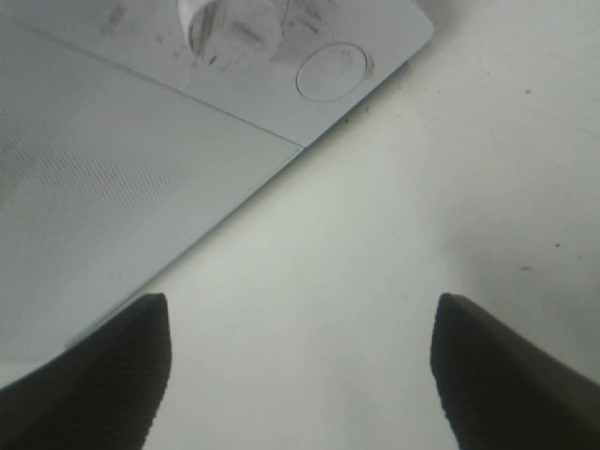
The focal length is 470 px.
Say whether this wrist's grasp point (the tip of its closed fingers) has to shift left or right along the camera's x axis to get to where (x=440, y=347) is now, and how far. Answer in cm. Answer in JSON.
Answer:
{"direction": "right", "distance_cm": 3.4}

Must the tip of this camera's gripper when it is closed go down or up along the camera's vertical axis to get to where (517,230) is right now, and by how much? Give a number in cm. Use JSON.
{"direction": "up", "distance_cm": 2.1}

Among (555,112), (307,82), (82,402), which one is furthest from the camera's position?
(307,82)

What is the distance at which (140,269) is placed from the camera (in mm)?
333

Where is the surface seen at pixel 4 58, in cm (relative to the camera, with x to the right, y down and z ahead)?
(-10.9, -5.5, 17.5)

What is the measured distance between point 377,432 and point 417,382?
3.1 cm

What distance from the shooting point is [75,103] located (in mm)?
201

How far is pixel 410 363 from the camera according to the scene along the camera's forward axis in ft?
0.70

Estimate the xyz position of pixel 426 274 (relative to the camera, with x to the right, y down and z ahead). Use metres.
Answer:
(0.059, 0.032, 0.220)

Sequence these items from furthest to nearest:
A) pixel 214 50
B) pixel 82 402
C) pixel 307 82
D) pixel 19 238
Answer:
pixel 19 238, pixel 307 82, pixel 214 50, pixel 82 402

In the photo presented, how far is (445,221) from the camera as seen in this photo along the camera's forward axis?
0.22 meters

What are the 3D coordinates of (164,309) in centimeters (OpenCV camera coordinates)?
(-3.4, 2.6, 11.8)

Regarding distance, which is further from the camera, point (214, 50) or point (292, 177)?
point (292, 177)

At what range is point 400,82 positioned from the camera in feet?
0.84

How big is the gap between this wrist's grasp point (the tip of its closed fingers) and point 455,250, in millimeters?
117

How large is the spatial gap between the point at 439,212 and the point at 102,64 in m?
0.16

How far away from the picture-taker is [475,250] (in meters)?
0.21

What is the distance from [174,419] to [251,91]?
228 millimetres

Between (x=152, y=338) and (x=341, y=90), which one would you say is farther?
(x=341, y=90)

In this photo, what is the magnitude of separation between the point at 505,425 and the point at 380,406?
0.14m

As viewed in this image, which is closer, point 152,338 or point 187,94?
point 152,338

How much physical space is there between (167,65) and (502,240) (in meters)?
0.16

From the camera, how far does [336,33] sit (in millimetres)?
207

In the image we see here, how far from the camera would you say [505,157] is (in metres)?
0.21

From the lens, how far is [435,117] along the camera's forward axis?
23.5 cm

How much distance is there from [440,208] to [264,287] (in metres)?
0.12

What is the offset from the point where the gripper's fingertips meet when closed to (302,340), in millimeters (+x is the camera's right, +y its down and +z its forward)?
(2, 43, 139)
